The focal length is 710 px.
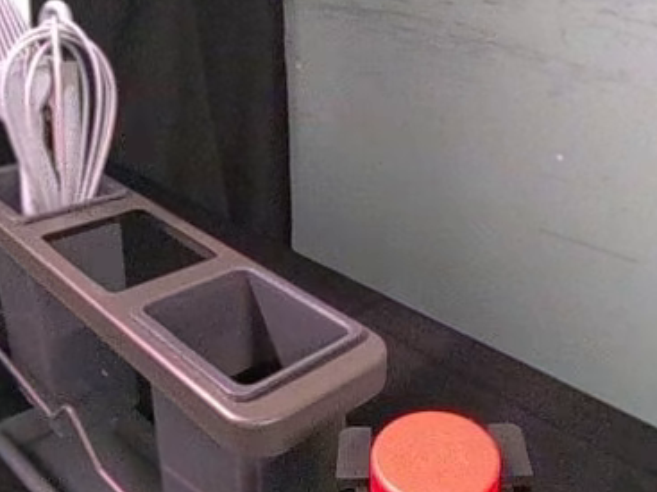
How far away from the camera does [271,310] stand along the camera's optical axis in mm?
264

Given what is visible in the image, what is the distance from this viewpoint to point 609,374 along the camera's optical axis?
2.641 ft

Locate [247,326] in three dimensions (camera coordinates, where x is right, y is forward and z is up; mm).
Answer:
(-30, 276, -30)

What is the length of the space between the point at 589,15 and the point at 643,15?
54mm

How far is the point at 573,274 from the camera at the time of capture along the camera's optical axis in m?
0.793

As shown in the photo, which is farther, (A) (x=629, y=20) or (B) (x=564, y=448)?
(A) (x=629, y=20)

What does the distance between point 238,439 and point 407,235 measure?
0.772m

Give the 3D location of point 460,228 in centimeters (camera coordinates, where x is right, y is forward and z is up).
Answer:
(16.8, 88.5, 2.3)

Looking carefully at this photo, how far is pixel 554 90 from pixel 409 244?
310 millimetres

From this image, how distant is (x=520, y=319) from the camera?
34.24 inches

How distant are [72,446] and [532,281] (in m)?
0.581

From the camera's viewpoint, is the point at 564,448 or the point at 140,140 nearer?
the point at 564,448

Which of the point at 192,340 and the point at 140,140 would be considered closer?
the point at 192,340

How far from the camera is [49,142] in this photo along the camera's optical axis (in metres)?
0.331

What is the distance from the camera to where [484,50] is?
0.772m

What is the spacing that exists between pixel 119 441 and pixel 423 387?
192 mm

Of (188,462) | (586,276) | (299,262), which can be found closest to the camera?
(188,462)

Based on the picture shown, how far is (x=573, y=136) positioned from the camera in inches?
28.83

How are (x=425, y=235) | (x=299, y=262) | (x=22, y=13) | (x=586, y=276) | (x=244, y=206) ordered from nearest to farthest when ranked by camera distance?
(x=22, y=13) → (x=299, y=262) → (x=586, y=276) → (x=425, y=235) → (x=244, y=206)

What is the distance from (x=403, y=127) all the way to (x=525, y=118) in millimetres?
179

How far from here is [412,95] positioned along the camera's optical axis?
86.8 cm

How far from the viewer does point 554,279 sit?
0.815 meters

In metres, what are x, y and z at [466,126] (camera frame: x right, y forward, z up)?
(0.165, 0.826, 0.144)
